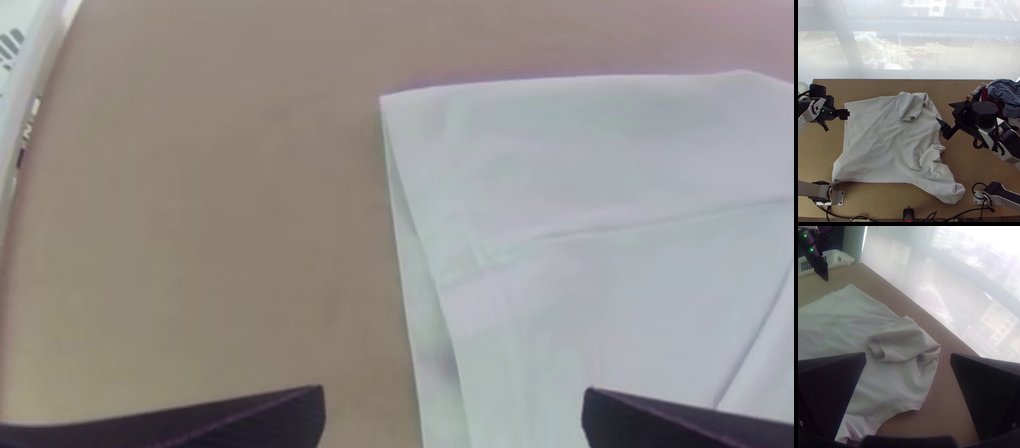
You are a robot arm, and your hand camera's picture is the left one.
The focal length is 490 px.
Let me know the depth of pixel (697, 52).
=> Approximately 243 millimeters.
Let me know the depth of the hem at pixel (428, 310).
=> Approximately 210 millimeters.
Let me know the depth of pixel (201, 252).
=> Approximately 223 millimeters.
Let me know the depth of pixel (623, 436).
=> Approximately 80 millimeters.
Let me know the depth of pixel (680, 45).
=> Approximately 245 millimeters.
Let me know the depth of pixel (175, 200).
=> Approximately 232 millimeters.
